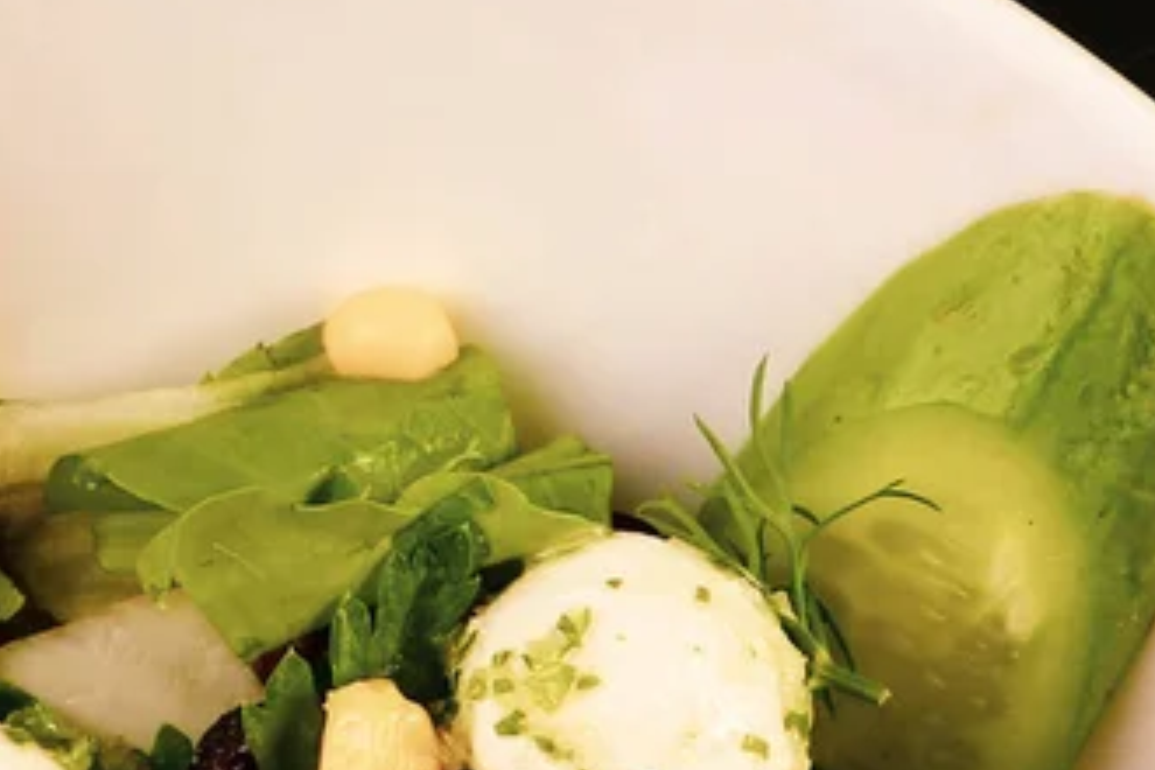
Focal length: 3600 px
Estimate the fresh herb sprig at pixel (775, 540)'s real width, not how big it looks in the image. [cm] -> 1.4 cm.
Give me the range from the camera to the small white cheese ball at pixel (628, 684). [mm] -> 253 mm.
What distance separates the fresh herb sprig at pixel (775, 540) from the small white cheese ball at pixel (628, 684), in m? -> 0.021 m.
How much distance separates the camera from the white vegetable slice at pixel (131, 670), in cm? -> 27.3 cm.
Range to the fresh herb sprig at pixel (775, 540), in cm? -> 26.8 cm.
